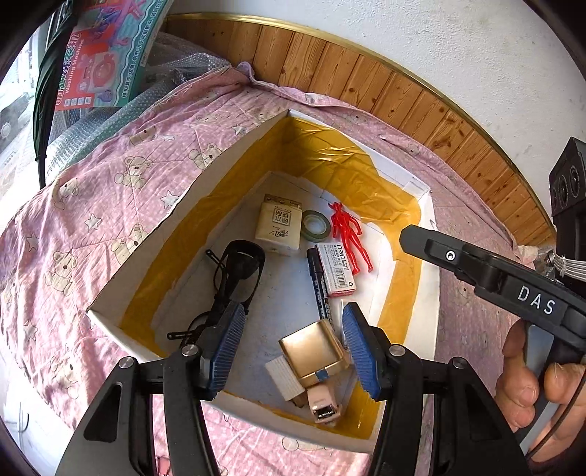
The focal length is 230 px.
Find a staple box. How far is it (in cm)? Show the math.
Pixel: (335, 269)
Opposite edges: (329, 242), (343, 295)
Size in pixels = √((343 - 329)² + (295 - 242)²) = 55 px
True size ≈ 7.5 cm
Distance from the camera = focal length · true size / size in pixels = 230 · 7.5 / 55 = 31.4 cm
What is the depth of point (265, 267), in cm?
26.9
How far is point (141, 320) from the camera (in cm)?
15.4
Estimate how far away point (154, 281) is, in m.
0.162
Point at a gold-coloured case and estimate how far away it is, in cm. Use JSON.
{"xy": [311, 351], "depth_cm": 18.7}
